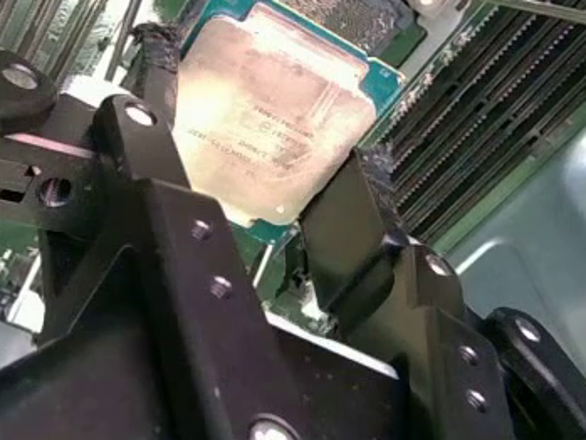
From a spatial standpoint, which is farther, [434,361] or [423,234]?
[423,234]

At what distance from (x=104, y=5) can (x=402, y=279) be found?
0.337 feet

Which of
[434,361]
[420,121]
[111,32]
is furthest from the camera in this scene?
[420,121]

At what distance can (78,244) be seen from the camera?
10.6cm

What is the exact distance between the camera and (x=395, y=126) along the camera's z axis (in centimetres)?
19.6

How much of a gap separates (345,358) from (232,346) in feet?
0.085

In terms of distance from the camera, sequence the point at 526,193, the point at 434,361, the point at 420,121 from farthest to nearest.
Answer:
the point at 526,193, the point at 420,121, the point at 434,361

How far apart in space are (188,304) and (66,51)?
122mm

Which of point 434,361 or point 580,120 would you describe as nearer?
point 434,361

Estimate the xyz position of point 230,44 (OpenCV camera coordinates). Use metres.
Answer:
(-0.013, -0.035, 0.132)

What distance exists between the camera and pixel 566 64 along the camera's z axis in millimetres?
186

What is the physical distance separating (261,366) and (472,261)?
0.161 m

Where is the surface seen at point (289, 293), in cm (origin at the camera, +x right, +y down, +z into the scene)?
(-0.2, 2.3, 21.5)

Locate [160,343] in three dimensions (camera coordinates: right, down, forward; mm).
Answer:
(-15, 14, 73)

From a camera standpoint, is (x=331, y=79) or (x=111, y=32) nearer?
(x=331, y=79)

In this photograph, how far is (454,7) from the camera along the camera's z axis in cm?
17.3

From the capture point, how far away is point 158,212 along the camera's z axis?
8.4 centimetres

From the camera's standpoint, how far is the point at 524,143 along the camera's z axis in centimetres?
20.1

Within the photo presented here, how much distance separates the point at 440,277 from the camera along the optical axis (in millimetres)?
126

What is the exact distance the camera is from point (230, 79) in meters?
0.136

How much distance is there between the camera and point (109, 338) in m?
0.072

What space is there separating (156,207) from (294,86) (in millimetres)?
63

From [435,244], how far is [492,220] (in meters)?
0.019
